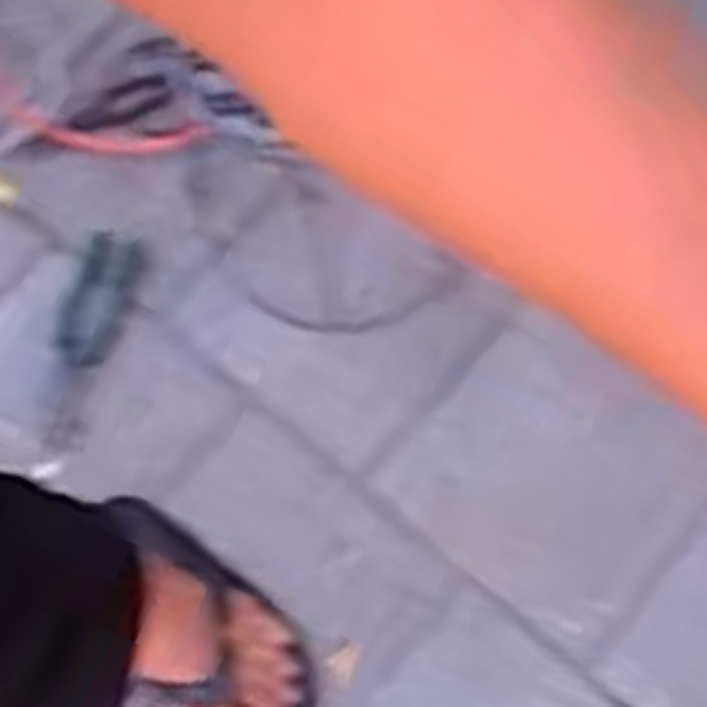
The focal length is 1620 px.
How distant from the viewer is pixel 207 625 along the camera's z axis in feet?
4.346

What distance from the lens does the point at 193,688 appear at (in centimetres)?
133.6

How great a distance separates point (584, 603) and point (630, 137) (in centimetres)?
105.7

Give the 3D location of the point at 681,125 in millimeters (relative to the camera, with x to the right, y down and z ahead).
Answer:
(75, -52, 364)

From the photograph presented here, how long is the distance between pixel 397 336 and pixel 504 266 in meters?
1.076

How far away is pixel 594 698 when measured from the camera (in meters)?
1.346

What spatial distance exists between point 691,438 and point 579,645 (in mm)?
210

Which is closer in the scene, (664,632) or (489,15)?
(489,15)

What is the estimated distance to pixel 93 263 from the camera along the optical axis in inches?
59.58

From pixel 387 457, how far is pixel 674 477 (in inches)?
9.99

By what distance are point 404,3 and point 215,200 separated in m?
1.159

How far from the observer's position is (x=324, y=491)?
1435 mm

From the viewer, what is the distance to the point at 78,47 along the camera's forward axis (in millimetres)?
1545

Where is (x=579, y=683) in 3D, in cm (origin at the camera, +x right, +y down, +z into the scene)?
(18.9, 27.5, 135.4)

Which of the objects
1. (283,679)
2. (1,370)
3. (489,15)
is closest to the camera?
(489,15)

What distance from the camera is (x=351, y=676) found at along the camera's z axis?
53.94 inches

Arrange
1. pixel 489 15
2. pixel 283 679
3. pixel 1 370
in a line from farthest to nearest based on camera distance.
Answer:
pixel 1 370 > pixel 283 679 > pixel 489 15

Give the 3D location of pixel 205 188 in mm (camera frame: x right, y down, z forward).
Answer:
(-137, -154, 1511)

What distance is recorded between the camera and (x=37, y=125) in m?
1.548

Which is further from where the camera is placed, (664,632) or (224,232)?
(224,232)

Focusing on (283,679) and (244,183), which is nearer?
(283,679)

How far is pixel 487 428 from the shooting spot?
1.450 m

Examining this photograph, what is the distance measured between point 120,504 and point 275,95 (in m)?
1.015
